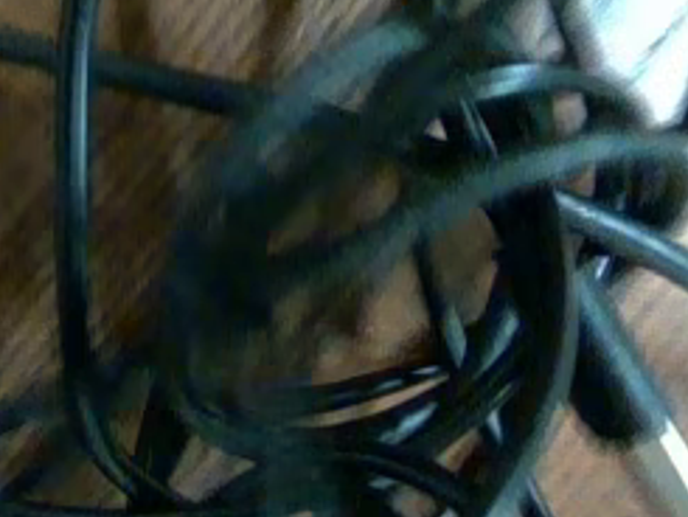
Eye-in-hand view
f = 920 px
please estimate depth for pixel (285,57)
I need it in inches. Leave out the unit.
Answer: 4.8
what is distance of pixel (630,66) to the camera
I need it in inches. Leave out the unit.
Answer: 5.4
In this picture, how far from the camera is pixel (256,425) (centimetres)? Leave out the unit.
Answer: 10.8
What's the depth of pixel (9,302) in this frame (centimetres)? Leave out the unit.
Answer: 11.6
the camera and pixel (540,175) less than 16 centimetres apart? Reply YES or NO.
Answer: YES
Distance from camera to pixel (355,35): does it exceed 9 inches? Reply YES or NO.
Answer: NO
